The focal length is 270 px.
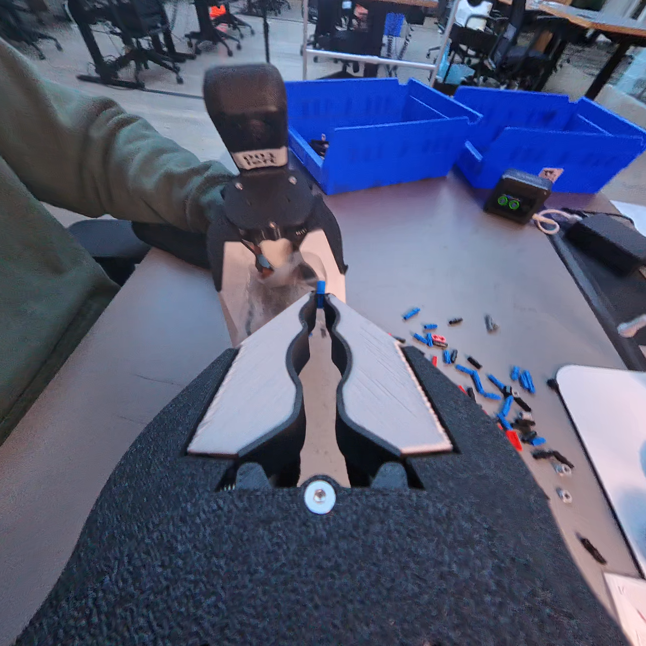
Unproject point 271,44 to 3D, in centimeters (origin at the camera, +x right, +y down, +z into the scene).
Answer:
(-73.2, -394.3, 384.3)

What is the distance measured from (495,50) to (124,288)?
3917 mm

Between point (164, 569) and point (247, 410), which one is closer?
point (164, 569)

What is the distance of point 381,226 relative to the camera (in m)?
0.42

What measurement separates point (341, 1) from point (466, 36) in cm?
108.1

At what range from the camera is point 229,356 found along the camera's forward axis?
92 millimetres

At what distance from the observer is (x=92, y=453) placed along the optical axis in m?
0.21

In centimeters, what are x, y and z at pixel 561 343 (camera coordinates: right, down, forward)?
(27.8, 2.3, 31.6)

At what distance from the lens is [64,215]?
91.6cm

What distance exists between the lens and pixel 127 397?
241mm

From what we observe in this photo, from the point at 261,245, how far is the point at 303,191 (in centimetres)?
5.6

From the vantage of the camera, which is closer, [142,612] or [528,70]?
[142,612]

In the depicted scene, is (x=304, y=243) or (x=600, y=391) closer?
(x=304, y=243)

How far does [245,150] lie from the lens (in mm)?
188

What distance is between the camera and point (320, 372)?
271mm

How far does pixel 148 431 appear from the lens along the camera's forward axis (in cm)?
6.8

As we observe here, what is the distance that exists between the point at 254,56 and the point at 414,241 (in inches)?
182.06
